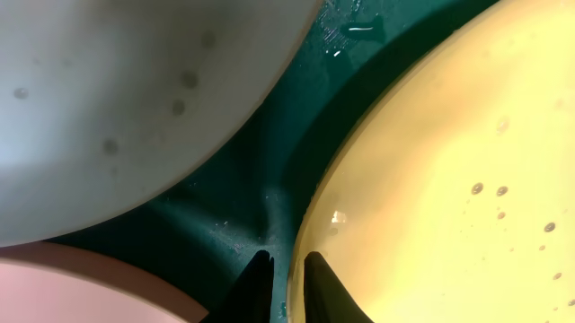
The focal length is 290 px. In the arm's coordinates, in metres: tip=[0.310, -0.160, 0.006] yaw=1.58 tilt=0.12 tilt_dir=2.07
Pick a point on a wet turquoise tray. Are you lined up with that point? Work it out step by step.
Wet turquoise tray: at (260, 161)
Where the gripper would land: (283, 246)
Error right in the image ≈ -0.007 m
Error up in the image ≈ 0.032 m
Image right, in the arm's axes = (cos(yaw), sin(yaw)) = (cos(1.58), sin(1.58)) = (-0.009, 1.000)
Image up, in the arm's axes = (-sin(yaw), cos(yaw)) = (-1.000, -0.009)
Move = error right · image right + error up · image up = -0.007 · (-0.009, 1.000) + 0.032 · (-1.000, -0.009) = (-0.032, -0.007) m
Goal = tip + move = (0.310, -0.160) + (-0.032, -0.007) = (0.278, -0.167) m
Length of the move = √((-0.032)² + (-0.007)²) = 0.033 m
Lined up (within 0.02 m)? 0.033 ≥ 0.02, so no
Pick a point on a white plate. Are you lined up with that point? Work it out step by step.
White plate: at (99, 117)
Where the gripper would land: (283, 246)
Error right in the image ≈ -0.050 m
Error up in the image ≈ 0.048 m
Image right, in the arm's axes = (cos(yaw), sin(yaw)) = (cos(1.58), sin(1.58)) = (-0.009, 1.000)
Image up, in the arm's axes = (-sin(yaw), cos(yaw)) = (-1.000, -0.009)
Move = error right · image right + error up · image up = -0.050 · (-0.009, 1.000) + 0.048 · (-1.000, -0.009) = (-0.048, -0.050) m
Goal = tip + move = (0.310, -0.160) + (-0.048, -0.050) = (0.262, -0.210) m
Length of the move = √((-0.048)² + (-0.050)²) = 0.069 m
Lined up (within 0.02 m)? 0.069 ≥ 0.02, so no
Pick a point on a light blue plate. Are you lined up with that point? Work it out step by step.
Light blue plate: at (126, 99)
Where the gripper would land: (283, 246)
Error right in the image ≈ -0.042 m
Error up in the image ≈ 0.053 m
Image right, in the arm's axes = (cos(yaw), sin(yaw)) = (cos(1.58), sin(1.58)) = (-0.009, 1.000)
Image up, in the arm's axes = (-sin(yaw), cos(yaw)) = (-1.000, -0.009)
Move = error right · image right + error up · image up = -0.042 · (-0.009, 1.000) + 0.053 · (-1.000, -0.009) = (-0.053, -0.042) m
Goal = tip + move = (0.310, -0.160) + (-0.053, -0.042) = (0.257, -0.202) m
Length of the move = √((-0.053)² + (-0.042)²) = 0.068 m
Lined up (within 0.02 m)? 0.068 ≥ 0.02, so no
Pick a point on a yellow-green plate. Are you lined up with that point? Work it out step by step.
Yellow-green plate: at (449, 179)
Where the gripper would land: (283, 246)
Error right in the image ≈ 0.055 m
Error up in the image ≈ 0.025 m
Image right, in the arm's axes = (cos(yaw), sin(yaw)) = (cos(1.58), sin(1.58)) = (-0.009, 1.000)
Image up, in the arm's axes = (-sin(yaw), cos(yaw)) = (-1.000, -0.009)
Move = error right · image right + error up · image up = 0.055 · (-0.009, 1.000) + 0.025 · (-1.000, -0.009) = (-0.025, 0.055) m
Goal = tip + move = (0.310, -0.160) + (-0.025, 0.055) = (0.285, -0.105) m
Length of the move = √((-0.025)² + 0.055²) = 0.060 m
Lined up (within 0.02 m)? 0.060 ≥ 0.02, so no
